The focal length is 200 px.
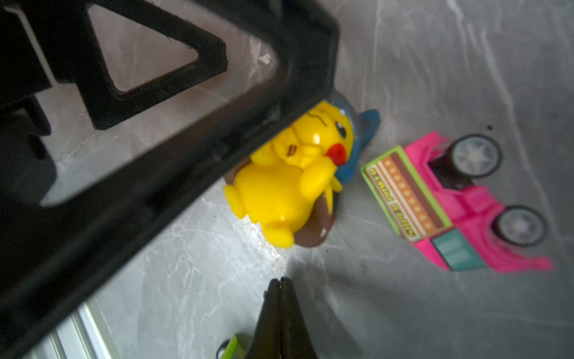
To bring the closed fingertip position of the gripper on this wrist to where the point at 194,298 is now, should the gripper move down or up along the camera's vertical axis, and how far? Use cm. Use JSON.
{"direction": "down", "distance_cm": 2.0}

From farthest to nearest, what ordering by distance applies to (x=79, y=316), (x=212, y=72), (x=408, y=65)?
1. (x=79, y=316)
2. (x=212, y=72)
3. (x=408, y=65)

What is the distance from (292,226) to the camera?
0.061 metres

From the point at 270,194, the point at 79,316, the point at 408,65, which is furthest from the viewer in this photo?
the point at 79,316

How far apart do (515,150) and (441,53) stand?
4.9 centimetres

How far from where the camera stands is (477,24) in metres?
0.089

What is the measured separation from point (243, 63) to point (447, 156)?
0.113 metres

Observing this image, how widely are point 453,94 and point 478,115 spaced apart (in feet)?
0.042

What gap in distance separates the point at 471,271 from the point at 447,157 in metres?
0.052

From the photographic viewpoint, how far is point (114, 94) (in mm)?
101

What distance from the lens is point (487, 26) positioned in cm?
8.7

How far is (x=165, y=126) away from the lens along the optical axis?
0.138 meters

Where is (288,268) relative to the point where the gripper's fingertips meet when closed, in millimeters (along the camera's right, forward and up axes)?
(6, 11, 4)

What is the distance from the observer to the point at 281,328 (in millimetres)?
67

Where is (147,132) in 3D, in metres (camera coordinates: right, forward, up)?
(-0.094, 0.143, 0.027)

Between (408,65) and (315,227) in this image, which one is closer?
(315,227)

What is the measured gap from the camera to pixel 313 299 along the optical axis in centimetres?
10.0

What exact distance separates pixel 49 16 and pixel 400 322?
0.187m

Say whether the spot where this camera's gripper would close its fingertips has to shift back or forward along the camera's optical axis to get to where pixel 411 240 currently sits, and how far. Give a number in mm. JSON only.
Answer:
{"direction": "back", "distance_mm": 26}

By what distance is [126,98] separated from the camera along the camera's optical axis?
10.4 cm

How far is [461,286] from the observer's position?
83mm

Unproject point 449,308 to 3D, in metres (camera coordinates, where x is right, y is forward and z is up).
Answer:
(0.070, 0.083, -0.053)

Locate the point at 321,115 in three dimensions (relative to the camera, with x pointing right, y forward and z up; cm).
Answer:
(1.4, 6.8, 1.8)

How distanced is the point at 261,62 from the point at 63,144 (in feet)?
0.611

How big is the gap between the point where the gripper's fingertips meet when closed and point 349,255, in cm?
3.7

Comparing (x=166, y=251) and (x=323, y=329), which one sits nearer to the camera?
(x=323, y=329)
